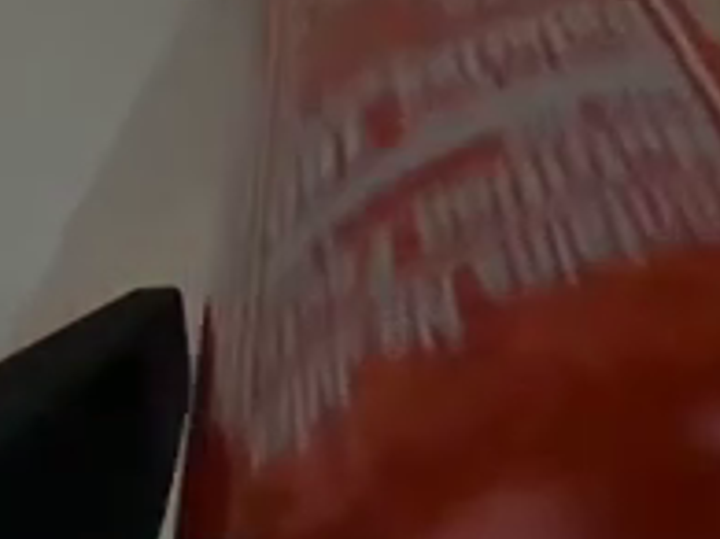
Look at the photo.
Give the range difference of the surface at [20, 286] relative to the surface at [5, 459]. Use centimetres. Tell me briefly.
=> The surface at [20, 286] sits 11.1 centimetres further back.
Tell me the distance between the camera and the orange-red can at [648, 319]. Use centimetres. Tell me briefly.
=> It's roughly 5.5 centimetres from the lens.
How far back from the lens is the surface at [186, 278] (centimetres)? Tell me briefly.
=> About 18.8 centimetres.
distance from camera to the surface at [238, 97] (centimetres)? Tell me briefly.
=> Somewhere near 17.0 centimetres.
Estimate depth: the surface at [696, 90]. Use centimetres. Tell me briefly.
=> It's about 6.7 centimetres away.
